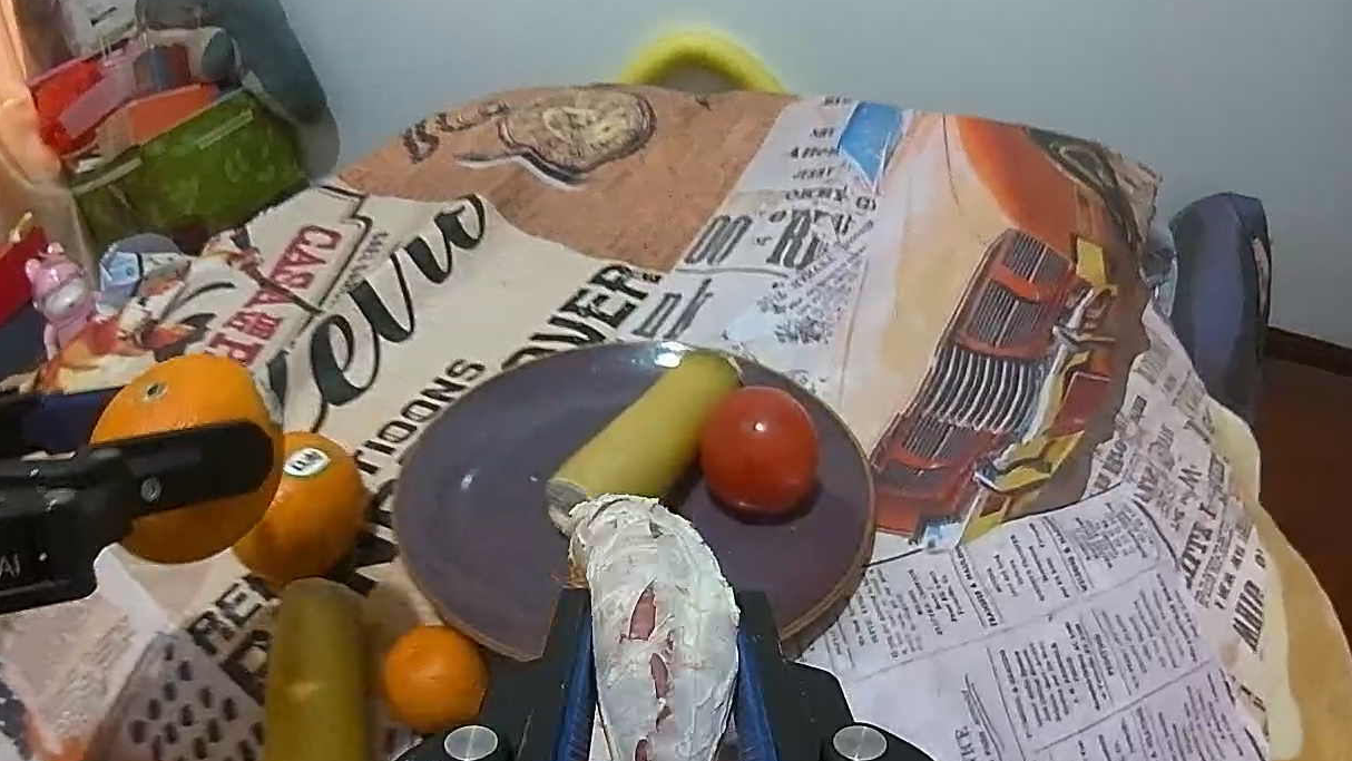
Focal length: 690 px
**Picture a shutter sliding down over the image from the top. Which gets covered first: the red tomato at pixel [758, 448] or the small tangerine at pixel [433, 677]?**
the red tomato

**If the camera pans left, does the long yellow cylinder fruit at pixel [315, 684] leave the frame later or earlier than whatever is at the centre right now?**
later

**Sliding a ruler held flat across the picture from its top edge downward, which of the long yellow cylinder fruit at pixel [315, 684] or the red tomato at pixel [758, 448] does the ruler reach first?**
the red tomato

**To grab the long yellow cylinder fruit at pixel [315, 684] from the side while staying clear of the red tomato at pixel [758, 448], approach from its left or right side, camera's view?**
left

